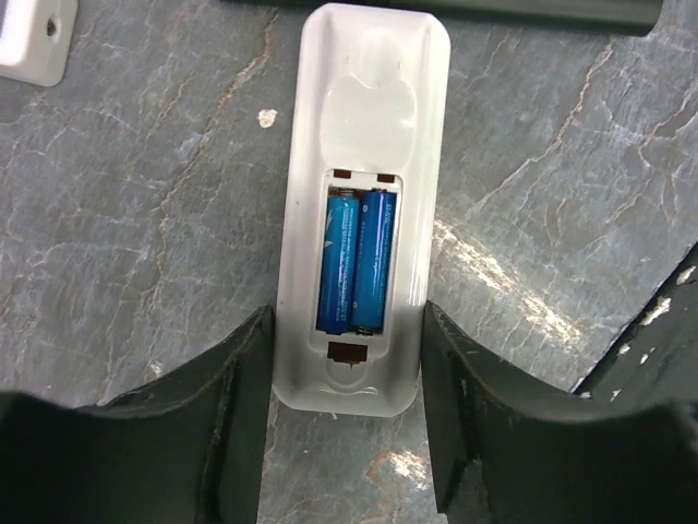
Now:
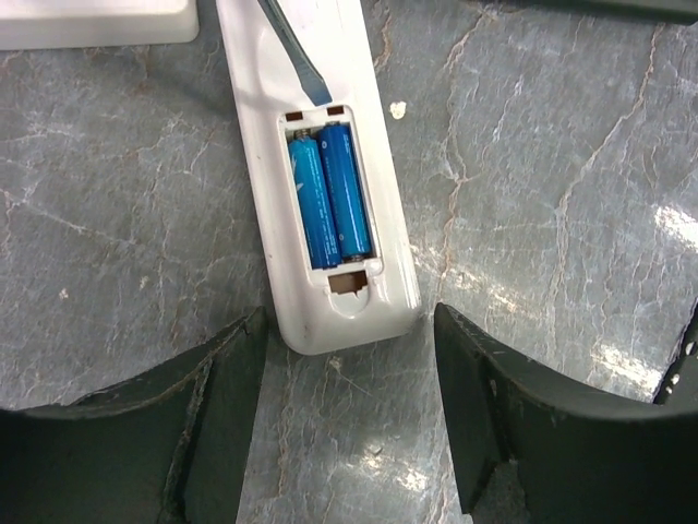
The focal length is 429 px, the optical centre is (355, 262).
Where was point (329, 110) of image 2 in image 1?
moved
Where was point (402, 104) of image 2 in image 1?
[273, 112]
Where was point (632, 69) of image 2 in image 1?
[554, 105]
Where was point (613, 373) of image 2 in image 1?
hidden
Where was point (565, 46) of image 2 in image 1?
[476, 68]
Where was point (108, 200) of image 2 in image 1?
out of view
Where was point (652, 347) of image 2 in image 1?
hidden
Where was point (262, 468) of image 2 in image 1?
hidden
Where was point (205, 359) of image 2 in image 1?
on the gripper
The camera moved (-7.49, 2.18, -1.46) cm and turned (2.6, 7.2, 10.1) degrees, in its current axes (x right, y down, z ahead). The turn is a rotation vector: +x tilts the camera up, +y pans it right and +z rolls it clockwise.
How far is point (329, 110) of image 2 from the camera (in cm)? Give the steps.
In image 1: it moved, so can't triangulate
Depth by eye ≈ 13.9 cm
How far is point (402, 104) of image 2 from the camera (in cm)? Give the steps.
In image 1: (273, 112)
Lens distortion: small
Without the rotation = (273, 112) rotated by (-2.6, -7.2, -10.1) degrees = (193, 150)
Shift in x = 193 − 402 = -209 px
Pixels from centre = 193 − 355 = -162 px
Depth = (focal length × move right − pixels from centre × move ahead) ÷ shift = (429 × (-7.49) − (-162) × (-1.46)) ÷ (-209) = (-3213.21 − 236.52) ÷ (-209) = -3449.73 ÷ (-209) = 16.5 cm
